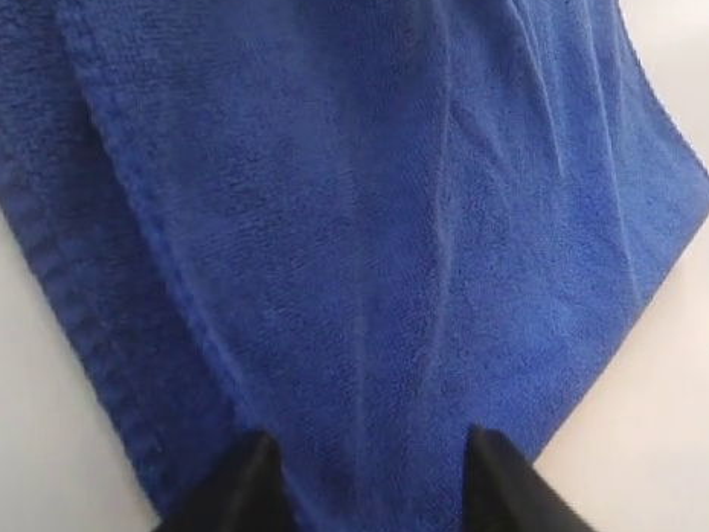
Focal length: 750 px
How much approach distance remains between the fingertips and the blue towel at (352, 205)?
1. 6.5 cm
2. 13.8 cm
3. 20.1 cm
4. 9.5 cm
1
Give me the side offset to the blue towel at (352, 205), measured from the fingertips. In cm, please.
0.4 cm to the left
